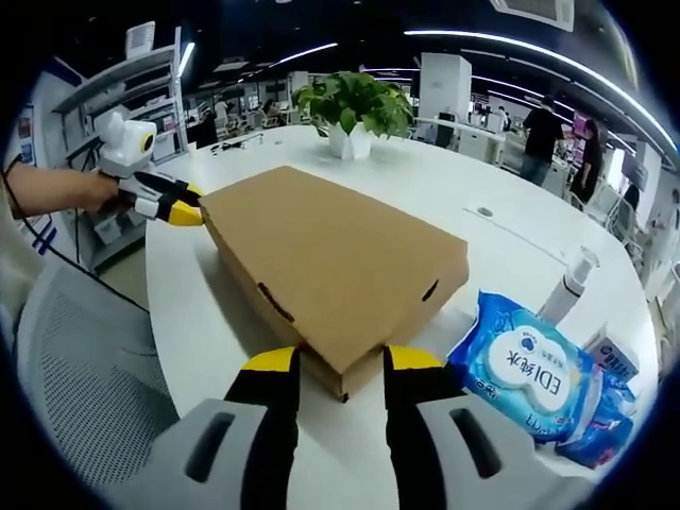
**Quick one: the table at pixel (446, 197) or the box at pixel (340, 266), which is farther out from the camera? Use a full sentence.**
Between the box at pixel (340, 266) and the table at pixel (446, 197), the more distant from the lens is the table.

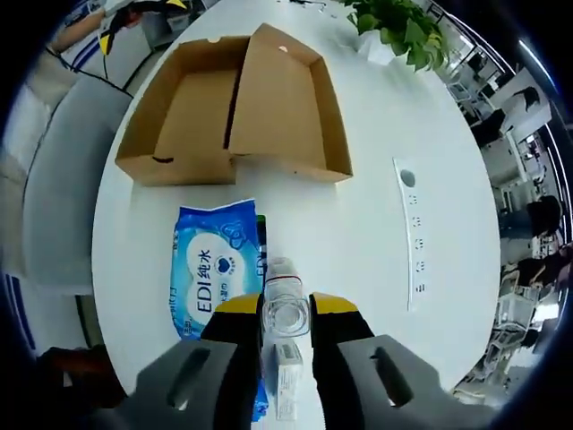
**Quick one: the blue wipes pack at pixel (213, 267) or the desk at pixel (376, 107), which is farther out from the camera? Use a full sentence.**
Between the desk at pixel (376, 107) and the blue wipes pack at pixel (213, 267), the more distant from the lens is the desk.

